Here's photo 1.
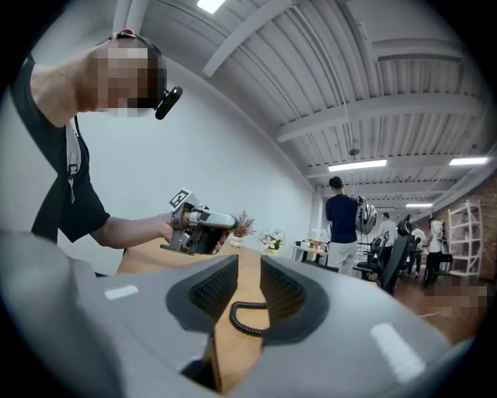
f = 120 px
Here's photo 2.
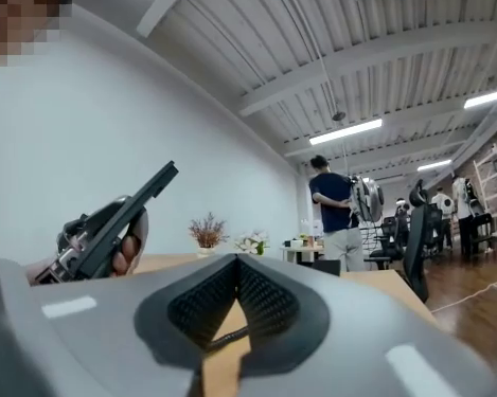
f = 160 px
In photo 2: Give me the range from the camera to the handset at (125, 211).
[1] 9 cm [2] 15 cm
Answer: 2
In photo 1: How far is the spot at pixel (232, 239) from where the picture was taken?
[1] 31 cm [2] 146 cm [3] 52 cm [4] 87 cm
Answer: 4
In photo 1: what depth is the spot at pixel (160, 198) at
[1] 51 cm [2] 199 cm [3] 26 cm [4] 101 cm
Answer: 4
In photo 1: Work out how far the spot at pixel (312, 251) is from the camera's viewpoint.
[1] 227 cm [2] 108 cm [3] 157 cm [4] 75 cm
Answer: 3
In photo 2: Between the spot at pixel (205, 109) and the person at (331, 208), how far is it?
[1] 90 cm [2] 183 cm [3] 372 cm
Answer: 2
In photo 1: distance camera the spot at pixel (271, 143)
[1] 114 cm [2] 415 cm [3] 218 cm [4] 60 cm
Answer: 3
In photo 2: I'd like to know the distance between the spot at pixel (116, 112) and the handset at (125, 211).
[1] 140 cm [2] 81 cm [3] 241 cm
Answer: 1
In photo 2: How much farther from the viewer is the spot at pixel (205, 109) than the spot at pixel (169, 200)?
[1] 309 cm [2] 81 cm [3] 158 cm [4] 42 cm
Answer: 4
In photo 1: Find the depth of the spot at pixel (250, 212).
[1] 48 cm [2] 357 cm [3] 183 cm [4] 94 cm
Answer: 3
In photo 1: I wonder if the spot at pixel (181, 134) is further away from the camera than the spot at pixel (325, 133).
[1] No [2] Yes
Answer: 1
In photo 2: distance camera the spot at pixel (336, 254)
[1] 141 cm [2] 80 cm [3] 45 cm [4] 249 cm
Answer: 1
